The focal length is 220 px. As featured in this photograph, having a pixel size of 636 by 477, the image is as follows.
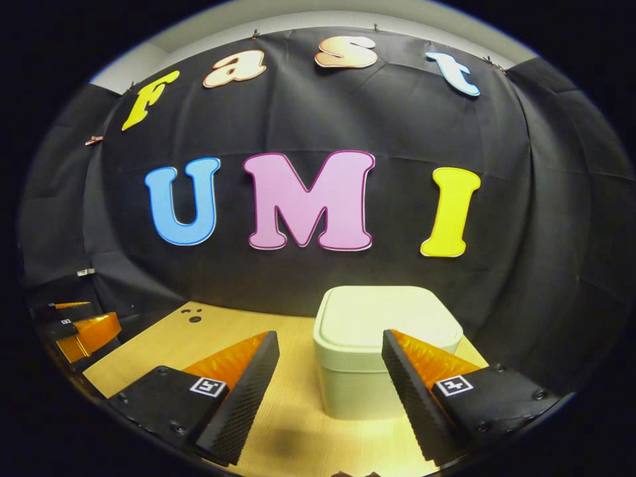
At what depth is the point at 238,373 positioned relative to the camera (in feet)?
0.265

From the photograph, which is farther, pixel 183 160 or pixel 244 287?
pixel 244 287

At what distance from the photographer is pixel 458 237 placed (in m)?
0.543

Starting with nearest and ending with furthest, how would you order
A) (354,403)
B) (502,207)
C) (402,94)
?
(354,403) < (402,94) < (502,207)

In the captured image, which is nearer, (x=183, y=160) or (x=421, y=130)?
(x=421, y=130)

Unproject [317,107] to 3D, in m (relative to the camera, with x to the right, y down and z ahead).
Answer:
(-0.008, -0.409, 0.479)

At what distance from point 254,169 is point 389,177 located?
36.8 centimetres

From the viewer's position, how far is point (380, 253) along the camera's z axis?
59.5 centimetres

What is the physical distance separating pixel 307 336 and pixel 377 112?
81.1 cm

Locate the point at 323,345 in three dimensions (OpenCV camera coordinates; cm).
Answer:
(0.5, 14.4, 22.3)

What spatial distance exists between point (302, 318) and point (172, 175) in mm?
746

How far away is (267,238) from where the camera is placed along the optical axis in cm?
61.4

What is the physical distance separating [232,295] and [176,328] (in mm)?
300

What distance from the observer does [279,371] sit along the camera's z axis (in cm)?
46.5

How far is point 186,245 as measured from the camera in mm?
638

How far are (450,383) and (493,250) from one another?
717mm

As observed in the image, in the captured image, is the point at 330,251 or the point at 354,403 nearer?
the point at 354,403

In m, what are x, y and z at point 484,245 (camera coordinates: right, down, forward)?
(0.542, 0.020, 0.536)

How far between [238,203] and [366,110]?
46.9 cm

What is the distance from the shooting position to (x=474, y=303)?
23.53 inches

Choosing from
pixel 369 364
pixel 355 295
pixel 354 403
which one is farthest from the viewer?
pixel 355 295

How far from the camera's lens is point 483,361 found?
1.171 feet

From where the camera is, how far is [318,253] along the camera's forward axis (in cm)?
61.7
